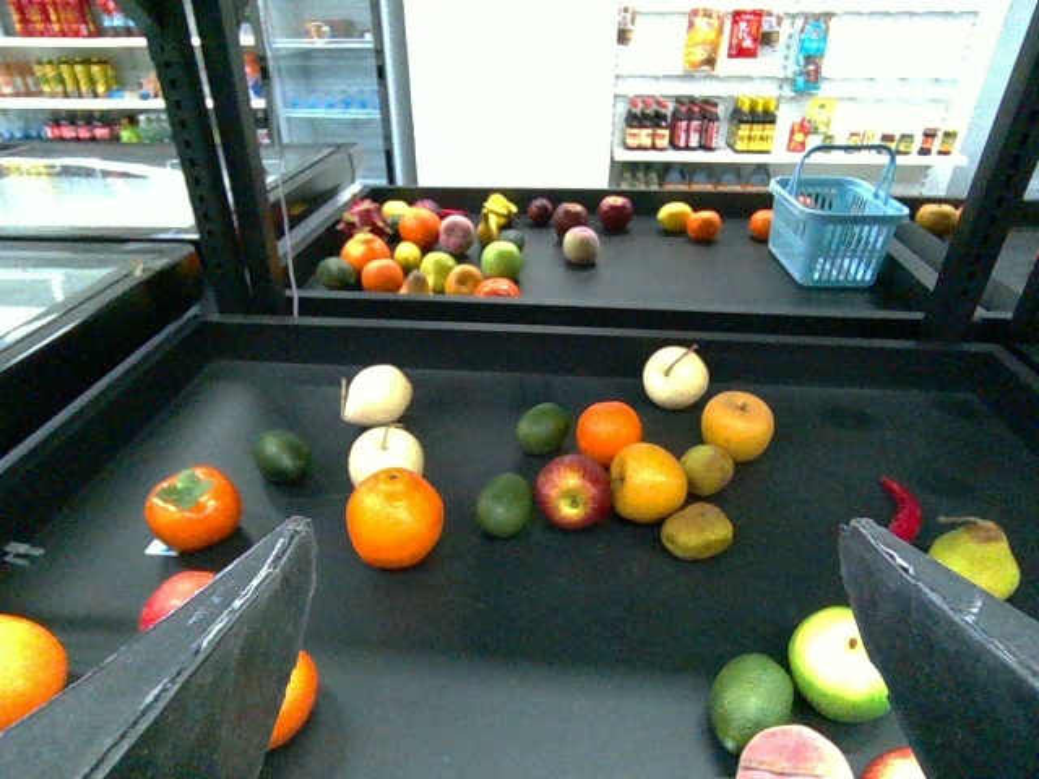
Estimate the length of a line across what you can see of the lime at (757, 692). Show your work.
True size ≈ 7.2 cm
Opposite edges: (711, 721), (787, 674)
Size in the image = √((787 - 711)² + (721 - 674)²) = 89 px
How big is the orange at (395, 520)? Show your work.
True size ≈ 9.9 cm
Opposite edges: (395, 468), (395, 568)
Size in the image = 568 - 468 = 100 px
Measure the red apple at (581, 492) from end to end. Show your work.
True size ≈ 8.1 cm
Opposite edges: (534, 492), (609, 492)
Size in the image = 609 - 534 = 75 px
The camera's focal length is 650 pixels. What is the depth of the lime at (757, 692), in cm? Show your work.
Depth = focal length × true size / size in the image = 650 × 7.2 / 89 = 52.6 cm
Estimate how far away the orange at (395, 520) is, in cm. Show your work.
Depth = focal length × true size / size in the image = 650 × 9.9 / 100 = 64.3 cm
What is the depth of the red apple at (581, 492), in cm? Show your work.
Depth = focal length × true size / size in the image = 650 × 8.1 / 75 = 70.2 cm
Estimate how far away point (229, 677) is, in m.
0.076
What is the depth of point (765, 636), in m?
0.590
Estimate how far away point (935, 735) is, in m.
0.080
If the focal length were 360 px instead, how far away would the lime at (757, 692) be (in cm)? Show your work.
Depth = focal length × true size / size in the image = 360 × 7.2 / 89 = 29.1 cm
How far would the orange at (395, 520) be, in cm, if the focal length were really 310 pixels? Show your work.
Depth = focal length × true size / size in the image = 310 × 9.9 / 100 = 30.7 cm
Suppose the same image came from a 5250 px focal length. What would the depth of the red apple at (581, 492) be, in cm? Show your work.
Depth = focal length × true size / size in the image = 5250 × 8.1 / 75 = 567.0 cm
